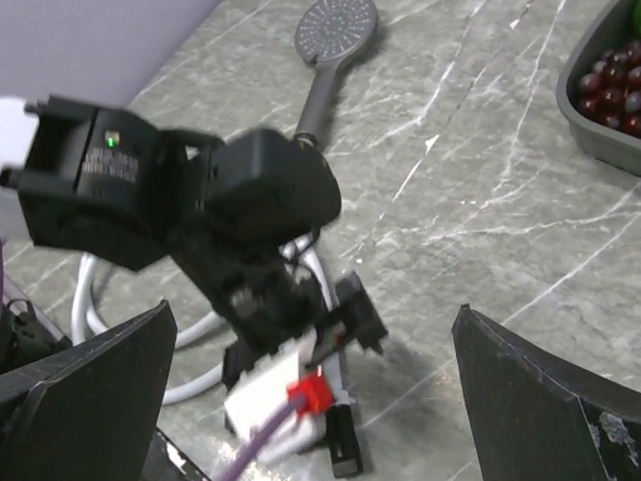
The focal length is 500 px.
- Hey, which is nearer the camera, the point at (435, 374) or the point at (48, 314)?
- The nearer to the camera, of the point at (435, 374) and the point at (48, 314), is the point at (435, 374).
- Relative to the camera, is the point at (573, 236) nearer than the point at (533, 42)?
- Yes
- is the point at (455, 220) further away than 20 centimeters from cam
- Yes
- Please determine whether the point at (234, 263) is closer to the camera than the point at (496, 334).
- No
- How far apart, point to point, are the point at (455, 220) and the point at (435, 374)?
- Measured point to point, the point at (455, 220) and the point at (435, 374) are 15.9 centimeters apart.
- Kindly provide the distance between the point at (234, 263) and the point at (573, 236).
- The vector from the point at (234, 263) to the point at (573, 236) has a length of 32.4 centimeters.
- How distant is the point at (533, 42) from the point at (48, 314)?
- The estimated distance from the point at (533, 42) to the point at (48, 314) is 68.9 centimeters.
